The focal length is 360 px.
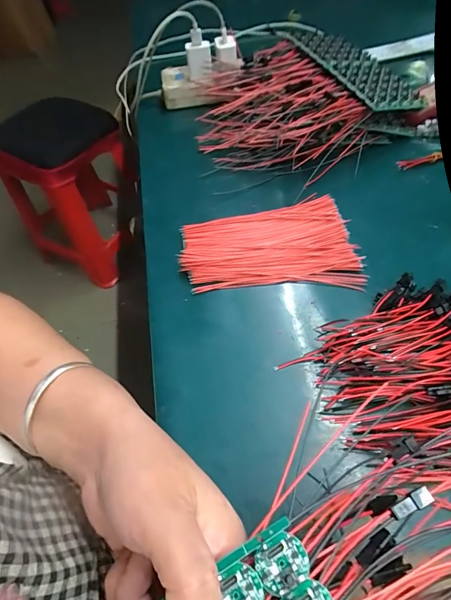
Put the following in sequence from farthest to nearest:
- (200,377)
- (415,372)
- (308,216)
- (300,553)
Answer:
(308,216)
(200,377)
(415,372)
(300,553)

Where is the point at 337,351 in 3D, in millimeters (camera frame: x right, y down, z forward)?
(96, 44, 312)

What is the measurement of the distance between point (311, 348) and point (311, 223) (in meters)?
0.15

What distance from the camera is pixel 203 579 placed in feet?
0.45

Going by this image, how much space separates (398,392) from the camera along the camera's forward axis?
0.28 m

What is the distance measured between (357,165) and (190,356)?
334 mm

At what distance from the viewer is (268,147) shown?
493mm

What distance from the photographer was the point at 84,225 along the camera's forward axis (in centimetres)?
121.3

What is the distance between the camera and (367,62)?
1.800ft

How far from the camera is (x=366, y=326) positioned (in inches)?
12.16

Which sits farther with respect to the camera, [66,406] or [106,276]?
[106,276]

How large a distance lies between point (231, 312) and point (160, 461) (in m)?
0.20

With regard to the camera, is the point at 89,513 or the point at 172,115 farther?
the point at 172,115

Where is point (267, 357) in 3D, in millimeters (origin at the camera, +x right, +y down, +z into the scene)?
(38, 52, 328)

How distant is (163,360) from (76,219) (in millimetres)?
1018

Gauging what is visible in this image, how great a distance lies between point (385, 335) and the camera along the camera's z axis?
0.30 metres

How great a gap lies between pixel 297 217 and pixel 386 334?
6.94 inches

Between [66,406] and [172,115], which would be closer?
[66,406]

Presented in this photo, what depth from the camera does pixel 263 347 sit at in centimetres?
33.5

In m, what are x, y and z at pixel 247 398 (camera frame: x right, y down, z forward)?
(0.019, 0.084, 0.309)

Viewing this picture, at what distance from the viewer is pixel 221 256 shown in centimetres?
38.4

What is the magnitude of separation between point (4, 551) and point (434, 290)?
0.36 metres

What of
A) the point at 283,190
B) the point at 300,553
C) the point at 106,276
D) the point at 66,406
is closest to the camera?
the point at 300,553
